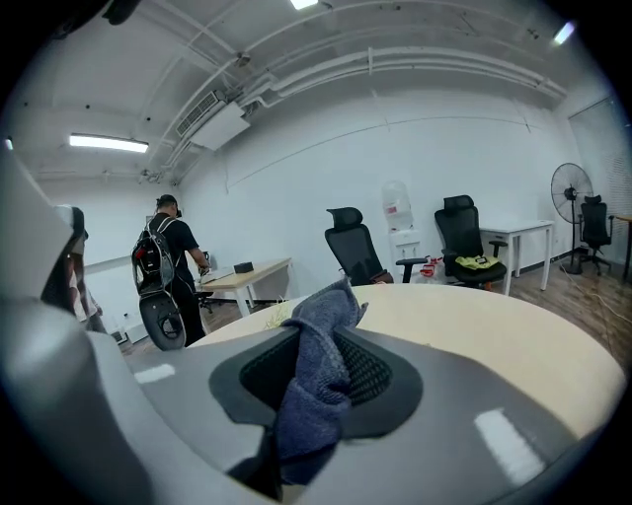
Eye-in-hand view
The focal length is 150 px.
camera depth of point (296, 160):
5.9 ft.
point (267, 192) z distance from camera:
6.7 ft.
point (381, 192) depth estimate:
4.7 ft.
